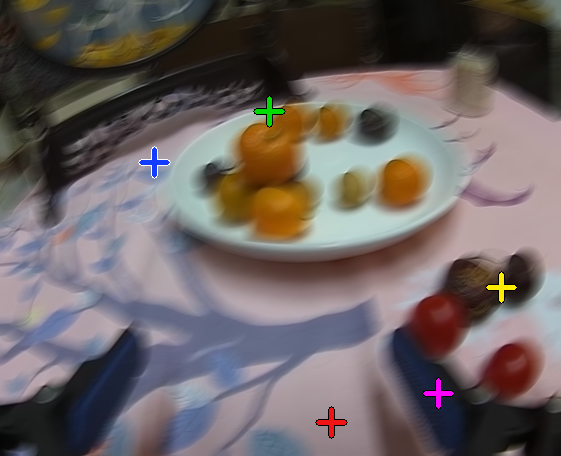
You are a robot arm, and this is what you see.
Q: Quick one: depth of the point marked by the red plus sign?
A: Around 0.124 metres
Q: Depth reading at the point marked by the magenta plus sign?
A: Around 0.071 metres
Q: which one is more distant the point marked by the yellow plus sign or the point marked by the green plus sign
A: The point marked by the green plus sign
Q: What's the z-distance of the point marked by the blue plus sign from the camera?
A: Around 0.354 metres
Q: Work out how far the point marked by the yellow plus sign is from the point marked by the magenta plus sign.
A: Around 0.134 metres
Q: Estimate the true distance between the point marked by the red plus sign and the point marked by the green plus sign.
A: Around 0.324 metres
